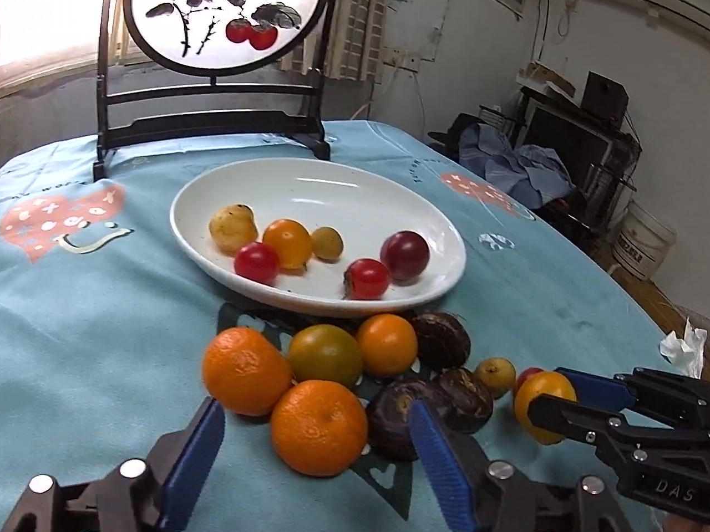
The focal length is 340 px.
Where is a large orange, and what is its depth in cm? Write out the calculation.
Pixel: (317, 423)
Opposite edges: (284, 462), (353, 393)
Size in pixels = sqrt((353 - 284)**2 + (462 - 393)**2) = 98 px
Actual size ~ 4.3 cm
Depth = focal length * actual size / size in pixels = 340 * 4.3 / 98 = 14.9 cm
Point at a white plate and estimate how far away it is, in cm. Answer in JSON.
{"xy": [364, 205], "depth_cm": 36.6}
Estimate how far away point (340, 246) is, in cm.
26.9
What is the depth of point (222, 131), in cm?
46.9
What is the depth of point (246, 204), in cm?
32.4
